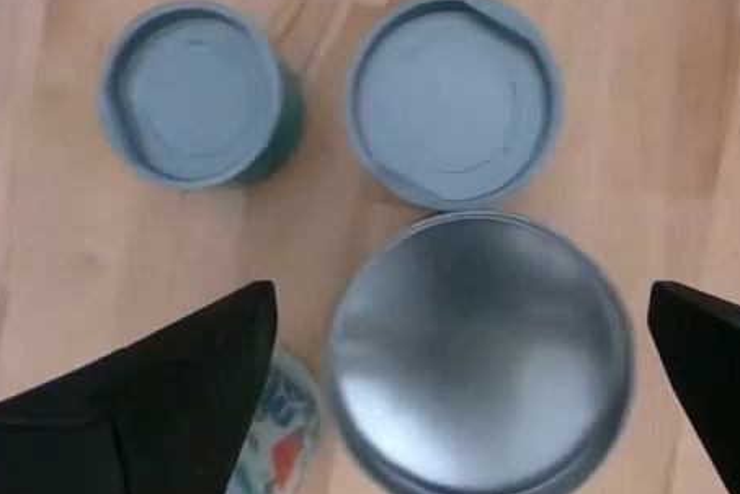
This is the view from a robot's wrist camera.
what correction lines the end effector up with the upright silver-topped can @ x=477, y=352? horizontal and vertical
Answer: 0.1cm to the right and 1.2cm down
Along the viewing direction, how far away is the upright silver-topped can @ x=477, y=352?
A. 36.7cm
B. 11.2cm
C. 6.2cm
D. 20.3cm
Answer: B
